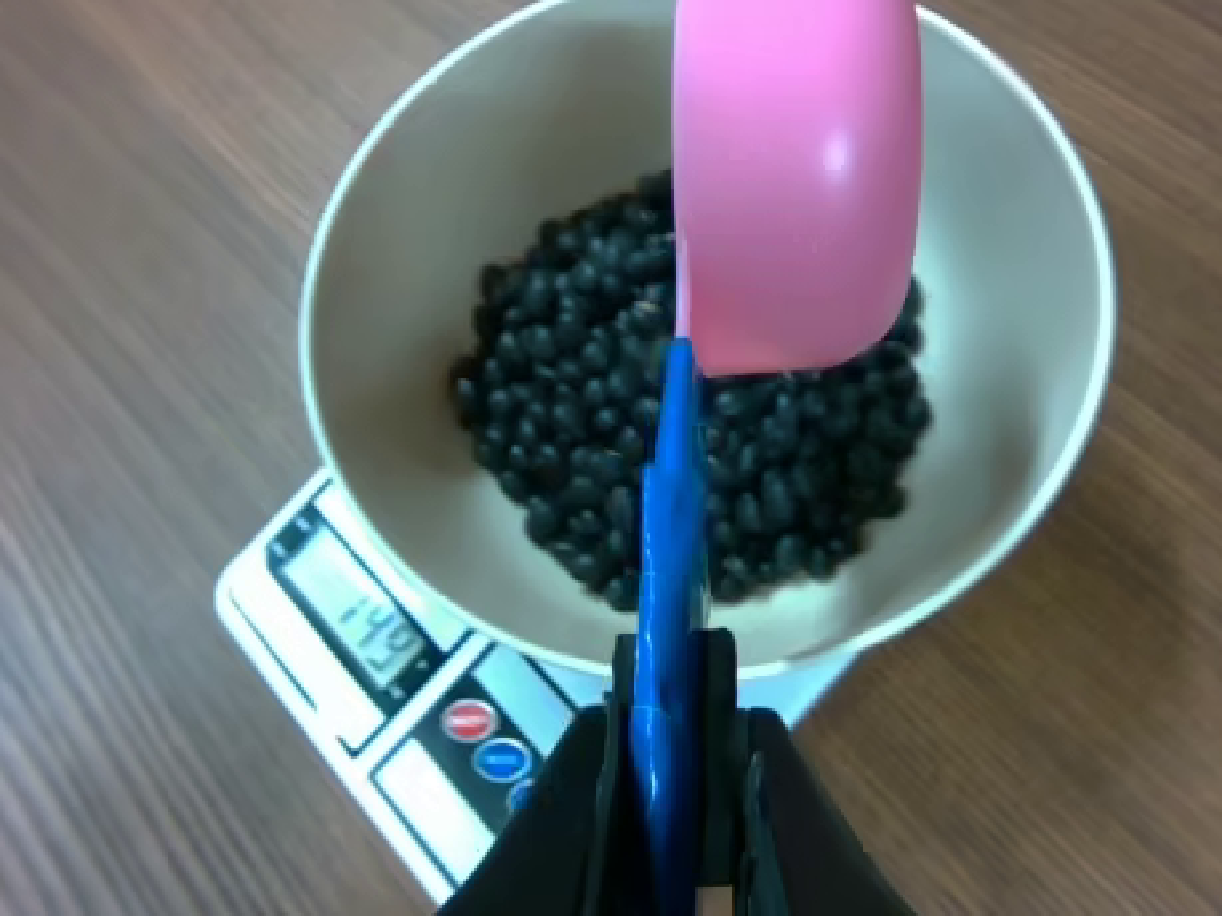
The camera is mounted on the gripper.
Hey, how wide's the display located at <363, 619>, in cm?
2.0 cm
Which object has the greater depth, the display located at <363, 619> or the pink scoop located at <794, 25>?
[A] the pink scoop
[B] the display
B
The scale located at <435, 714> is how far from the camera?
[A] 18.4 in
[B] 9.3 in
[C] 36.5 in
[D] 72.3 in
B
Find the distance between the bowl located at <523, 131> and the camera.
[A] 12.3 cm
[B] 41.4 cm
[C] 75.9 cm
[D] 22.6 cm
D
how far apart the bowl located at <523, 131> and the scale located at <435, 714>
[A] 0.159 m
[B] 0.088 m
A
